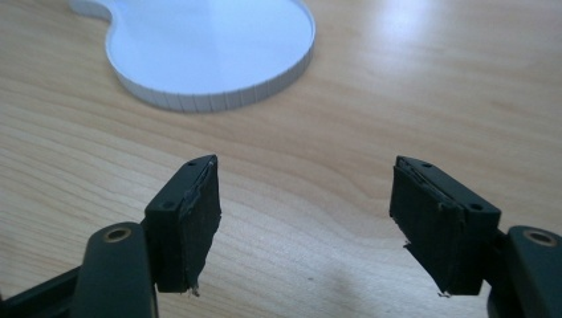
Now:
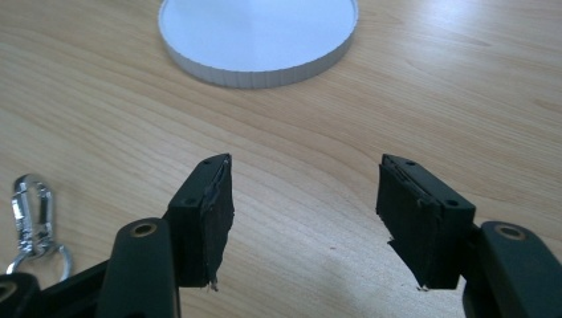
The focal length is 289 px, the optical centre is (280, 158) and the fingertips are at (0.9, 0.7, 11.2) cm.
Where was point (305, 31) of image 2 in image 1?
[264, 48]
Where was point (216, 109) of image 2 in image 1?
[174, 136]
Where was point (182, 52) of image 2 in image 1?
[132, 78]
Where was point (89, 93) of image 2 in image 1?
[28, 130]
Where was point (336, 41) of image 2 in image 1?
[296, 57]
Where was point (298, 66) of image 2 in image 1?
[259, 84]
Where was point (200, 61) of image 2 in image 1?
[153, 86]
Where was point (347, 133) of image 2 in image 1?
[316, 150]
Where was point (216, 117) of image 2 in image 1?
[174, 145]
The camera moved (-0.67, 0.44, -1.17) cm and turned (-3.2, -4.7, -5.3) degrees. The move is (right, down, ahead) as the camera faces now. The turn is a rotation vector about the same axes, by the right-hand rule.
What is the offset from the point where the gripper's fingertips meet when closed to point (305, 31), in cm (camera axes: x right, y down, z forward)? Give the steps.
Same point in image 1: (264, 48)
Lens distortion: small
Corrected for the turn = (264, 48) rotated by (3.2, 4.7, 5.3) degrees = (299, 29)
Disparity in x = 299 - 305 = -6 px, too small to triangulate
Depth ≈ 23.0 cm
Right of the camera = (x - centre x) * depth / focal length = (305 - 280) * 23.0 / 289 = 2.0 cm
Down from the camera = (y - centre y) * depth / focal length = (31 - 158) * 23.0 / 289 = -10.1 cm
Offset = (right, down, depth) - fingertips = (2.0, -10.1, 23.0) - (0.9, 0.7, 11.2) = (1.1, -10.8, 11.8) cm
Between the fingers? no
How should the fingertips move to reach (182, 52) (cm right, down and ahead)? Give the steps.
Same point in image 1: (132, 78)
Lens distortion: small
Corrected for the turn = (132, 78) rotated by (3.2, 4.7, 5.3) degrees = (167, 52)
Disparity in x = 167 - 182 = -15 px
Pixels from centre = 167 - 280 = -113 px
Depth = (focal length * move right - pixels from centre * move ahead) / disparity = (289 * (-0.67) - (-113) * (-1.17)) / (-15) = (-193.63 - 132.21) / (-15) = -325.84 / (-15) = 21.7 cm
Right of the camera = (x - centre x) * depth / focal length = (182 - 280) * 21.7 / 289 = -7.4 cm
Down from the camera = (y - centre y) * depth / focal length = (52 - 158) * 21.7 / 289 = -8.0 cm
Offset = (right, down, depth) - fingertips = (-7.4, -8.0, 21.7) - (0.9, 0.7, 11.2) = (-8.3, -8.7, 10.5) cm
Between the fingers? no
